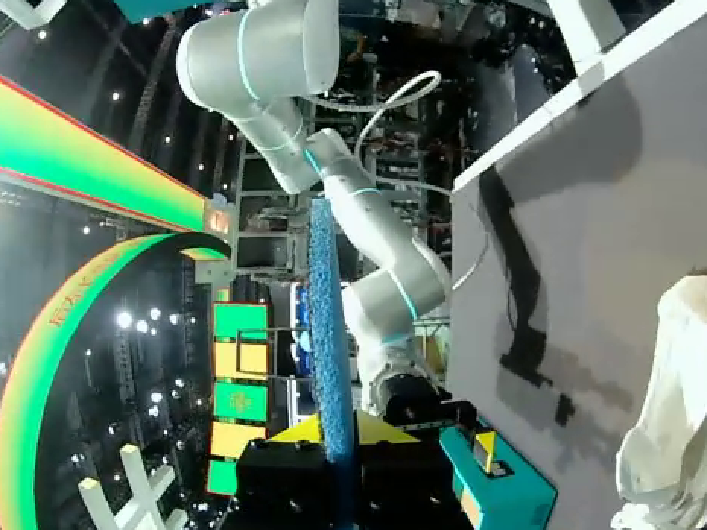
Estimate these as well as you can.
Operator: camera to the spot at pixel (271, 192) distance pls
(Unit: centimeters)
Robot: Roughly 226.8 centimeters.
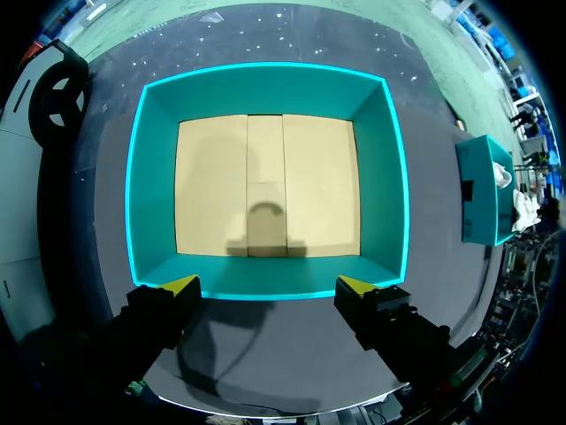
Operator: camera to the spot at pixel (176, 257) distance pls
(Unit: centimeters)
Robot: Roughly 30.2 centimeters.
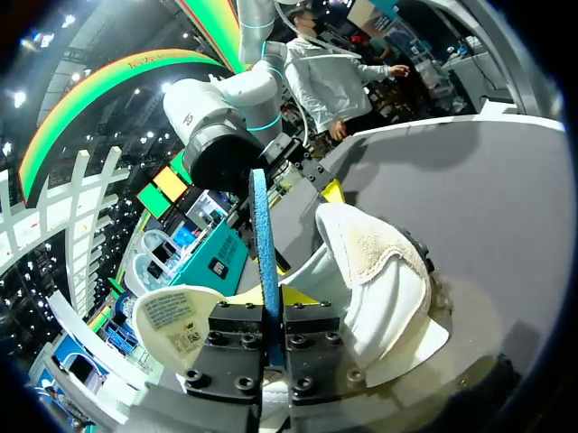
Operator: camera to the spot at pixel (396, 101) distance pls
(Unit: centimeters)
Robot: Roughly 200.7 centimeters.
